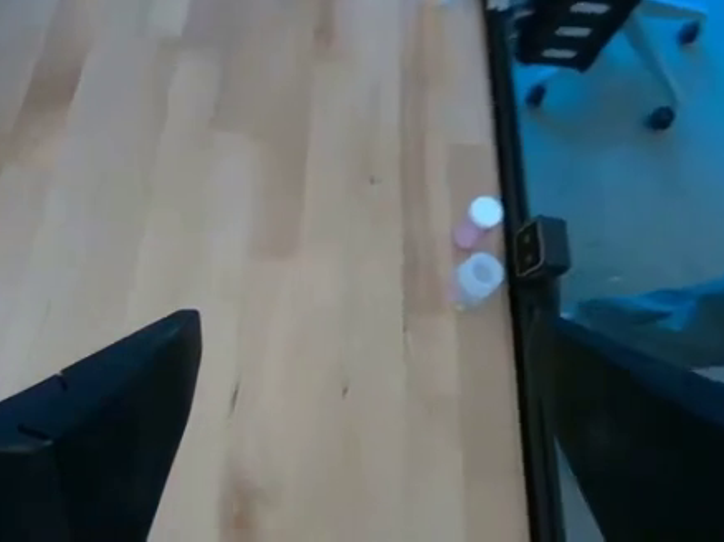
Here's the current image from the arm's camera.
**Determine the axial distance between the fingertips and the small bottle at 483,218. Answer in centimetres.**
32.4

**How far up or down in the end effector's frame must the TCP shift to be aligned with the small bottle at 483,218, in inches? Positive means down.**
2.8

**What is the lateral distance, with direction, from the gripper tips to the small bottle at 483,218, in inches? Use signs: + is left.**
-4.9

